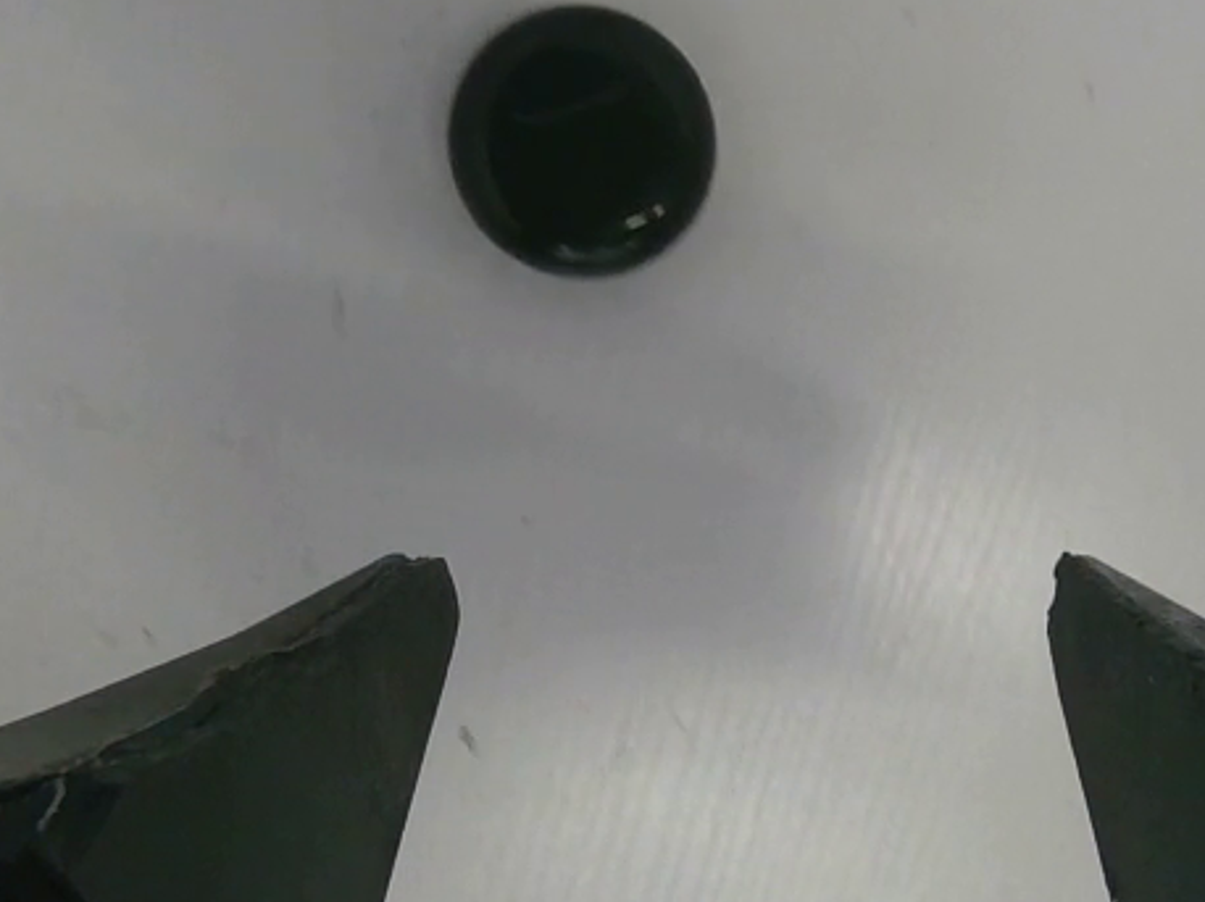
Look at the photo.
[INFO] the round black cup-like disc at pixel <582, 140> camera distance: 18.4cm
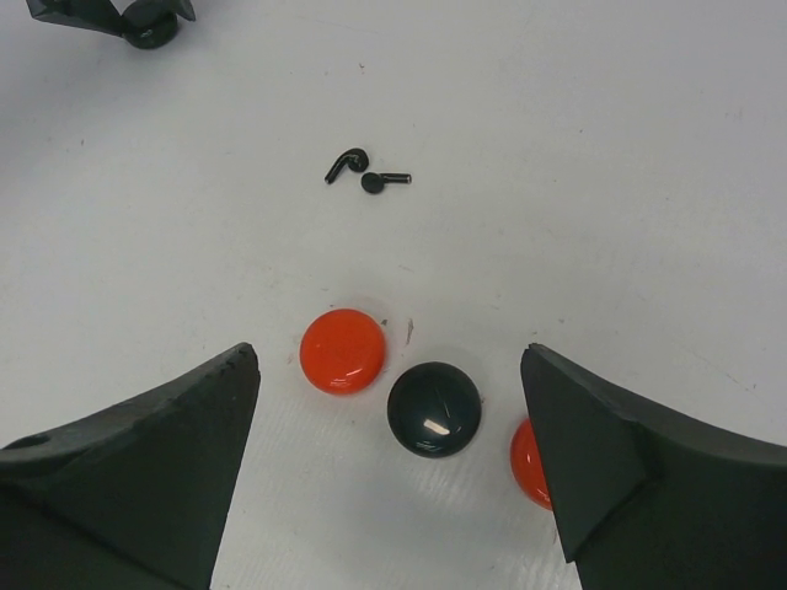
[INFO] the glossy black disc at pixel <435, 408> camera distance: 24.2cm
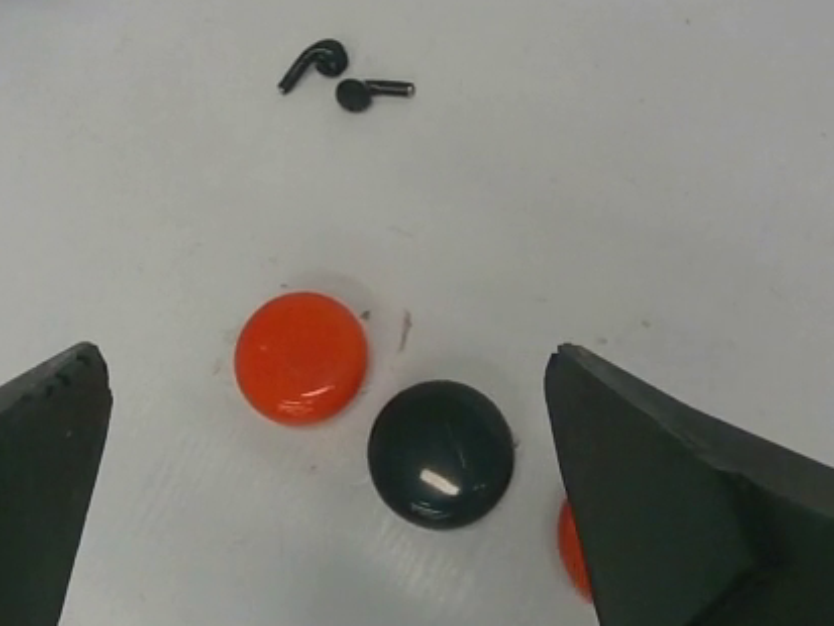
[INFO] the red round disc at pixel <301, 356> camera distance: 27.7cm
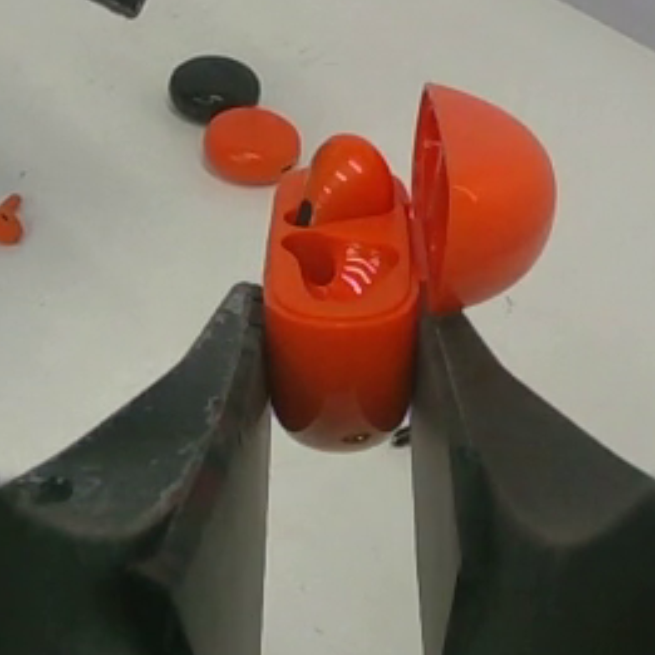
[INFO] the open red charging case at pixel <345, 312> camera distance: 11.8cm
